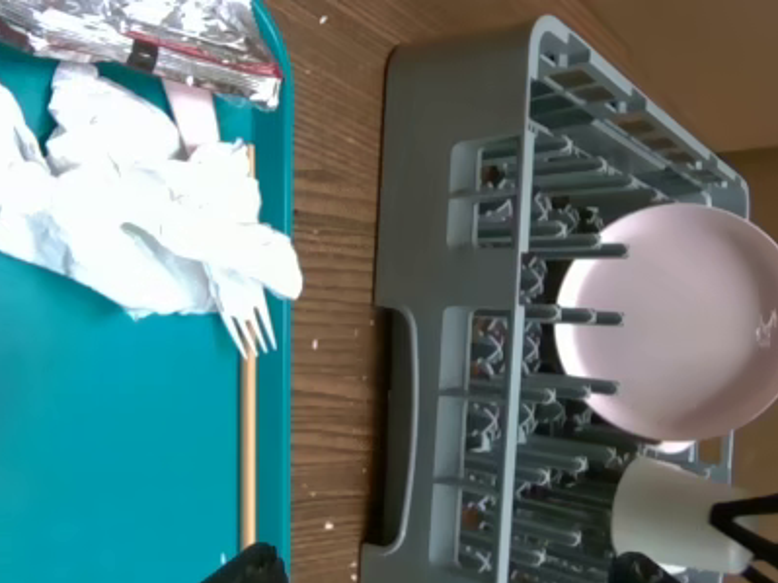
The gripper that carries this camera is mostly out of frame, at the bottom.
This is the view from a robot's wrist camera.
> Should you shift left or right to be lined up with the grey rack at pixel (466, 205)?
right
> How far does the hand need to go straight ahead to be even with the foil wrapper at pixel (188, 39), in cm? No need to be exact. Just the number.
21
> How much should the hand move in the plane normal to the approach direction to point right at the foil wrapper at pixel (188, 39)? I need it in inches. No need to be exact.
4 to the left and 3 up
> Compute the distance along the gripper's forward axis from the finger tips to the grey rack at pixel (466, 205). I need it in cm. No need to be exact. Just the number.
30
